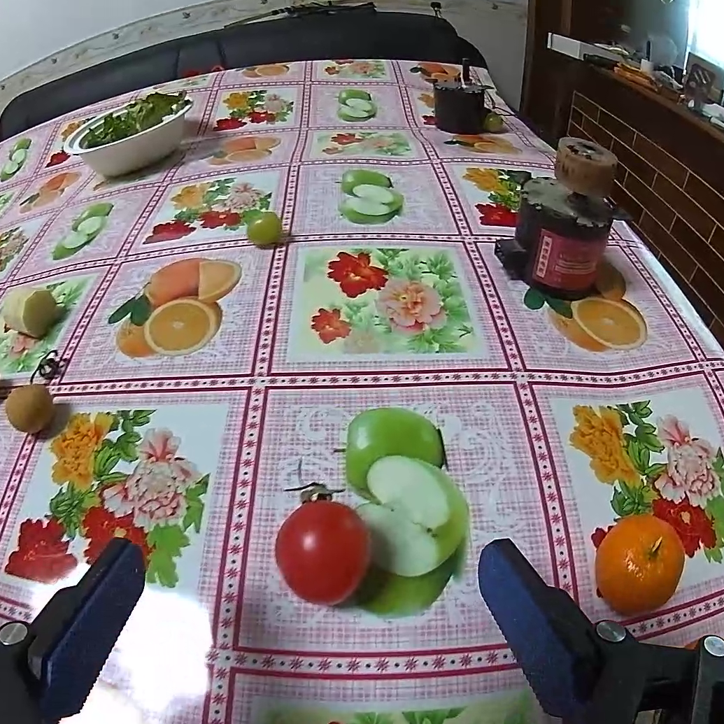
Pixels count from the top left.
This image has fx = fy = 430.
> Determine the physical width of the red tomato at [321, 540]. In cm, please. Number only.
2.9
